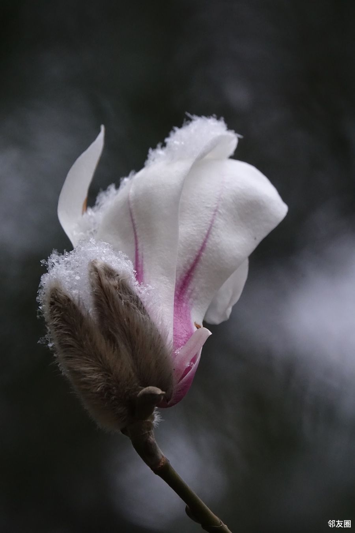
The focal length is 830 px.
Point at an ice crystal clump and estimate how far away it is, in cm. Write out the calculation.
Location: (80, 272)
Edge pixels: (41, 276), (132, 266)
Apparent size = sqrt((132 - 41)^2 + (276 - 266)^2) = 92 px
True size: about 1.8 cm
Distance from the camera = focal length * true size / apparent size = 830 * 1.8 / 92 = 16.2 cm
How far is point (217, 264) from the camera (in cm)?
18.3
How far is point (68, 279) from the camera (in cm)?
16.2
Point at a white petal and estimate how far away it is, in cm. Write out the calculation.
Location: (158, 224)
Edge pixels: (169, 341), (175, 133)
Apparent size = sqrt((175 - 169)^2 + (341 - 133)^2) = 208 px
True size: about 4.6 cm
Distance from the camera = focal length * true size / apparent size = 830 * 4.6 / 208 = 18.4 cm
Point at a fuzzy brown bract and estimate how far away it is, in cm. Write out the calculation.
Location: (111, 349)
Edge pixels: (90, 264), (141, 416)
Apparent size = sqrt((141 - 90)^2 + (416 - 264)^2) = 160 px
True size: about 3.1 cm
Distance from the camera = focal length * true size / apparent size = 830 * 3.1 / 160 = 16.1 cm
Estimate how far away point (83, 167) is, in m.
0.194
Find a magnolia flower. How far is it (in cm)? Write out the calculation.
Location: (164, 253)
Edge pixels: (85, 402), (224, 123)
Apparent size = sqrt((224 - 85)^2 + (402 - 123)^2) = 312 px
True size: about 6.9 cm
Distance from the camera = focal length * true size / apparent size = 830 * 6.9 / 312 = 18.4 cm
